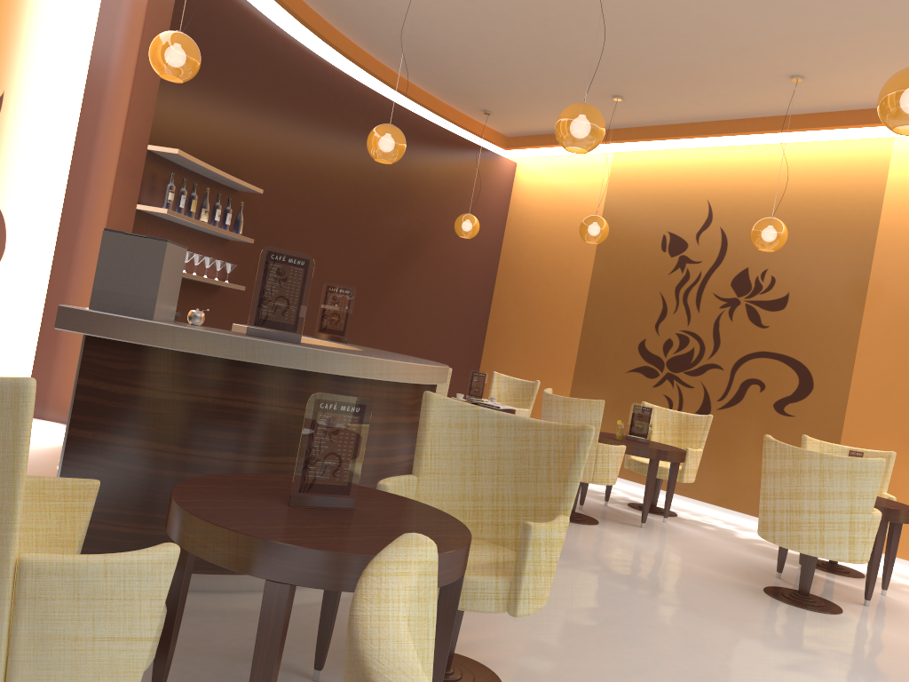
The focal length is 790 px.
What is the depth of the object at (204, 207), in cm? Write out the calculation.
Endpoints: (209, 187), (200, 221)
Actual size ~ 28.1 cm
Apparent size = sqrt((209 - 200)**2 + (221 - 187)**2) = 35 px
Depth = focal length * actual size / apparent size = 790 * 28.1 / 35 = 634.3 cm
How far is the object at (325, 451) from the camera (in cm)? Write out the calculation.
Endpoints: (342, 395), (320, 506)
Actual size ~ 33.6 cm
Apparent size = sqrt((342 - 320)**2 + (506 - 395)**2) = 113 px
Depth = focal length * actual size / apparent size = 790 * 33.6 / 113 = 234.9 cm
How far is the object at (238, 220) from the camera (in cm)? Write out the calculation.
Endpoints: (243, 202), (236, 233)
Actual size ~ 28.4 cm
Apparent size = sqrt((243 - 236)**2 + (233 - 202)**2) = 32 px
Depth = focal length * actual size / apparent size = 790 * 28.4 / 32 = 701.1 cm
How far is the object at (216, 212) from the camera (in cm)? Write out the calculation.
Endpoints: (219, 193), (211, 225)
Actual size ~ 27.1 cm
Apparent size = sqrt((219 - 211)**2 + (225 - 193)**2) = 33 px
Depth = focal length * actual size / apparent size = 790 * 27.1 / 33 = 648.8 cm
